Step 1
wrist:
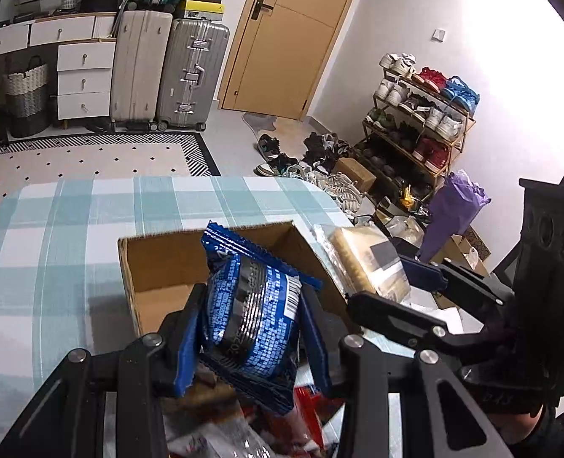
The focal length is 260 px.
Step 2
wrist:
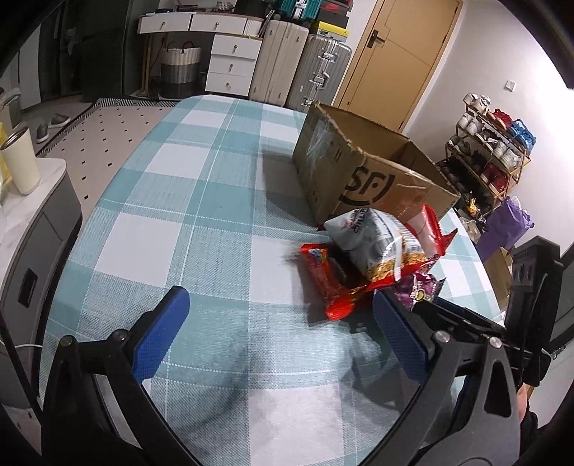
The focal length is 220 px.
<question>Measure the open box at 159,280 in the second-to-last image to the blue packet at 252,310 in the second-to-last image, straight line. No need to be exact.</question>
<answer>0.27m</answer>
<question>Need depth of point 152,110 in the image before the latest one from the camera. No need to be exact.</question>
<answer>1.55m</answer>
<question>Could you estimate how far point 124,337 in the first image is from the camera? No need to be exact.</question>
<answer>0.27m</answer>
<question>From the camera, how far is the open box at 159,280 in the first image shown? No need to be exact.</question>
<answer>0.32m</answer>
